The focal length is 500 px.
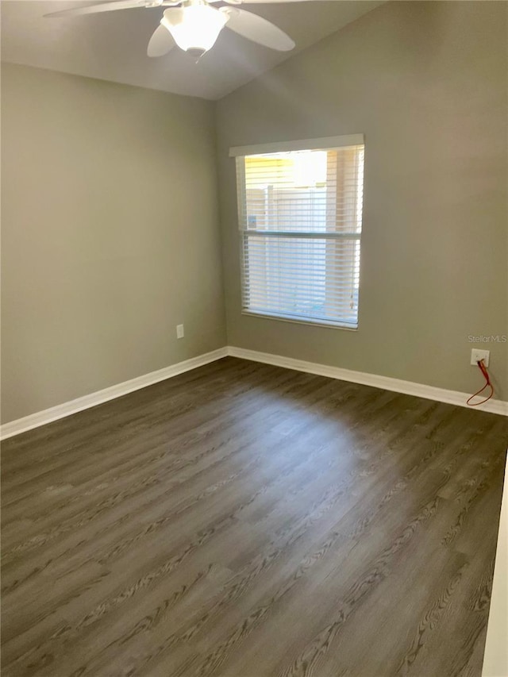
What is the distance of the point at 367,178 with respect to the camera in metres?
3.52

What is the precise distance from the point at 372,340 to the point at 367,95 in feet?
5.63

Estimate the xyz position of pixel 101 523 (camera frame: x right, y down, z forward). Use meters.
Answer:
(-0.71, 0.86, 2.33)

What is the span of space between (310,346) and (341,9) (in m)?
2.37

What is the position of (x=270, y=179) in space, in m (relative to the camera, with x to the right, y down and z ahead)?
(0.13, -1.30, 4.10)

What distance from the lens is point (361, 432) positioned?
10.2ft

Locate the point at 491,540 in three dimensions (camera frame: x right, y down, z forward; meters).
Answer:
(1.01, 0.86, 2.12)

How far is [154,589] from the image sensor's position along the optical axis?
6.31 ft

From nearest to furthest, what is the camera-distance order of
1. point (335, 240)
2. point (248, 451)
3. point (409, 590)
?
point (409, 590)
point (248, 451)
point (335, 240)

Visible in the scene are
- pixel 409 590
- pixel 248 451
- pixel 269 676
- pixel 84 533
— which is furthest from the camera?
pixel 248 451

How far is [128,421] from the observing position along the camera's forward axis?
3.38 meters

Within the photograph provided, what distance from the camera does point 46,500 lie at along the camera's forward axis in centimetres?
252

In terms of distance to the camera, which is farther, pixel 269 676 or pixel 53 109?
pixel 53 109

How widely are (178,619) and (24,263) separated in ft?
7.55

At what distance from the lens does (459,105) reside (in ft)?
10.0

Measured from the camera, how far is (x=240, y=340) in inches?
183

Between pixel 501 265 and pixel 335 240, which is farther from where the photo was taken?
pixel 335 240

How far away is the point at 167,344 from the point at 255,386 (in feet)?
2.77

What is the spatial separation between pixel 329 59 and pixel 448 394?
248 cm

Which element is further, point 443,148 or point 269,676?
point 443,148

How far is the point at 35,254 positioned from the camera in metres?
3.17

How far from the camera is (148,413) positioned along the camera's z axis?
348cm

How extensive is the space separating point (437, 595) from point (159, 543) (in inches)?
44.9
